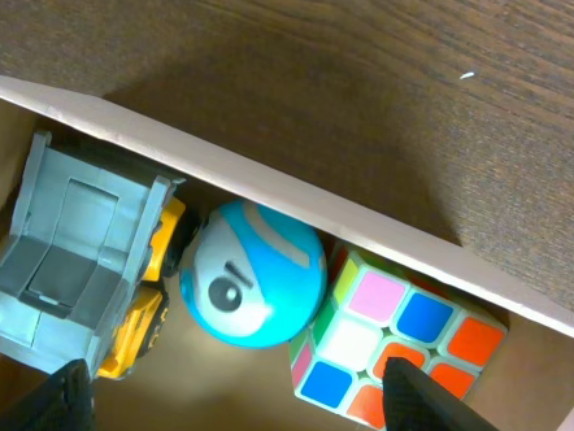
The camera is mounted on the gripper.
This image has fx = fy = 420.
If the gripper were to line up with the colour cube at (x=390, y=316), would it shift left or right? right
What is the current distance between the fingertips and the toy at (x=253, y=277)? 0.059 m
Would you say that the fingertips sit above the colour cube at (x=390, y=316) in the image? no
